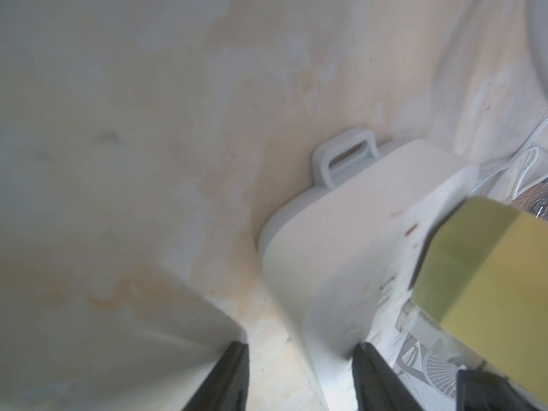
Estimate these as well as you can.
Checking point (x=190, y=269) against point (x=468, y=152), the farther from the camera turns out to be point (x=468, y=152).
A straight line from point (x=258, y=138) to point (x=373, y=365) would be 75 millimetres long.
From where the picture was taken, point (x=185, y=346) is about 76 millimetres away.
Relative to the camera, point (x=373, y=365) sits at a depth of 72 millimetres.
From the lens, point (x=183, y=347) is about 76 millimetres away.
